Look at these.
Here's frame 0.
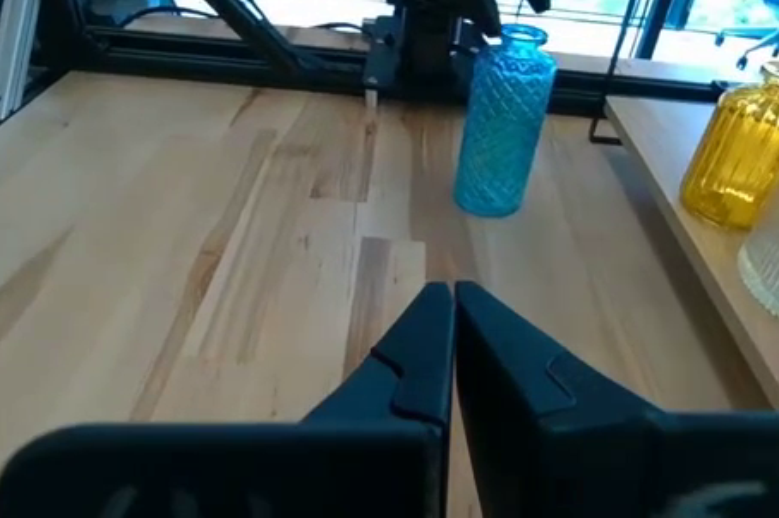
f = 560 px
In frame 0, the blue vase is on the right.
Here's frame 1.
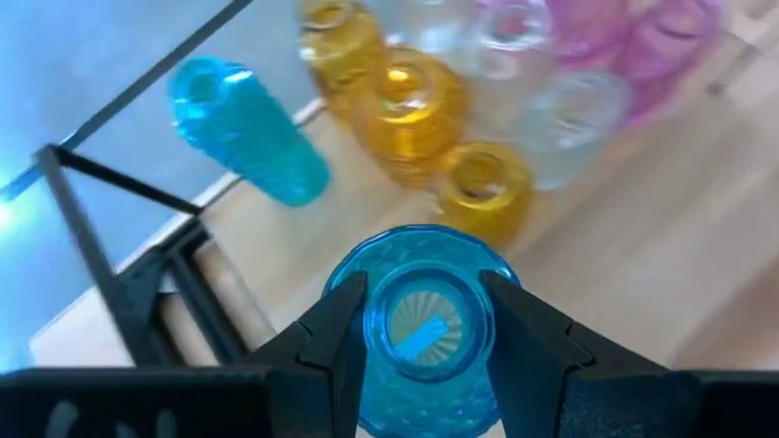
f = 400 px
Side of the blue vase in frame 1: left.
